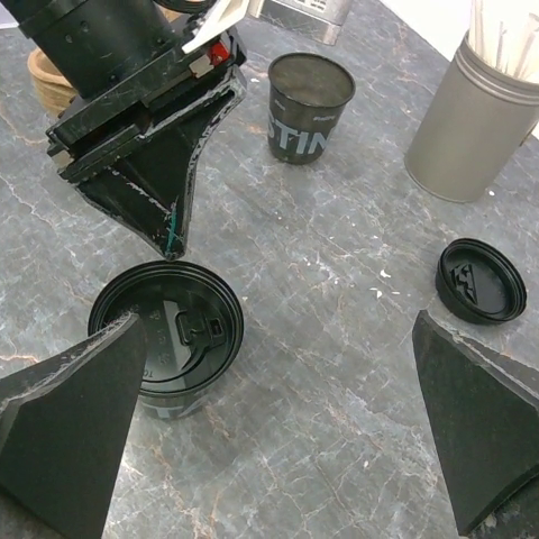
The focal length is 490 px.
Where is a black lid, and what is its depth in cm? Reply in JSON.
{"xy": [480, 283], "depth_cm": 48.2}
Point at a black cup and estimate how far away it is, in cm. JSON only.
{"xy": [311, 83], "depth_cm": 51.7}
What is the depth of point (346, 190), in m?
0.534
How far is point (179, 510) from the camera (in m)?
0.329
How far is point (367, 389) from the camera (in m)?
0.405
